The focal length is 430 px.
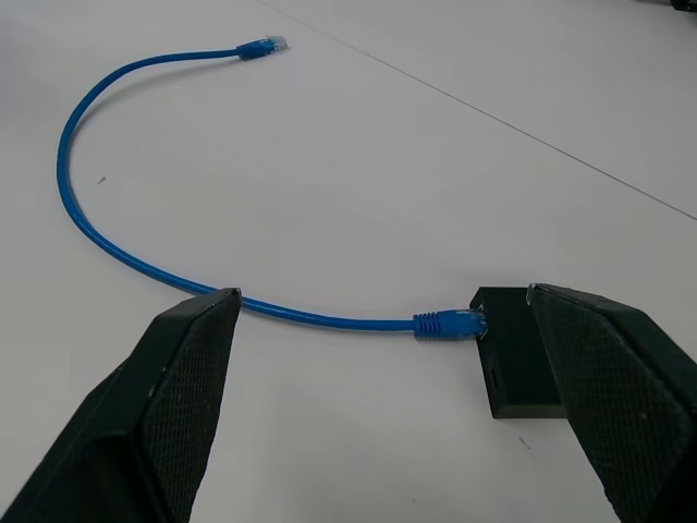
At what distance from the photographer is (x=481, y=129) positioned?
30.0 cm

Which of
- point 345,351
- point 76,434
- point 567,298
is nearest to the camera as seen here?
point 76,434

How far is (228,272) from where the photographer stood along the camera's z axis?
0.657ft

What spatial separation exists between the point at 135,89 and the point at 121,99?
1.3 centimetres

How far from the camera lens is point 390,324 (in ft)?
0.59

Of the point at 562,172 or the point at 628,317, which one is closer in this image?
the point at 628,317

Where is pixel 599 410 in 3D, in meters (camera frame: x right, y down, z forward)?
(0.043, 0.026, 0.075)

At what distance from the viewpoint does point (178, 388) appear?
0.07 m

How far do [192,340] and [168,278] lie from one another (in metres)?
0.13

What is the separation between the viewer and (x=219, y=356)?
87mm

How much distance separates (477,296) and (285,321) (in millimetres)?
82

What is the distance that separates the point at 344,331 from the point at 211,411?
0.10 meters

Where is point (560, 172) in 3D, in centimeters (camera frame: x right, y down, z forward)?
(13.4, -5.4, 27.8)

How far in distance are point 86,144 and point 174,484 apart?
25.2 cm

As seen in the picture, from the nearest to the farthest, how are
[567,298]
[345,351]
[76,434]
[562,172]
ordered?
[76,434] < [567,298] < [345,351] < [562,172]

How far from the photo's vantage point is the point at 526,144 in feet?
0.96

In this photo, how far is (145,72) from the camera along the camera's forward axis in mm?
303

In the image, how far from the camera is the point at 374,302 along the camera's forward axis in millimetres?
192

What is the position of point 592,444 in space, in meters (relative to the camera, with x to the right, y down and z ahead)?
(0.043, 0.033, 0.077)

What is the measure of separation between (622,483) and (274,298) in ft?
0.48

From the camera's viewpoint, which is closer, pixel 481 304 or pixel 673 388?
pixel 673 388

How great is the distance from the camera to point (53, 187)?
0.757 feet

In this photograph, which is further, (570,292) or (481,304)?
(481,304)
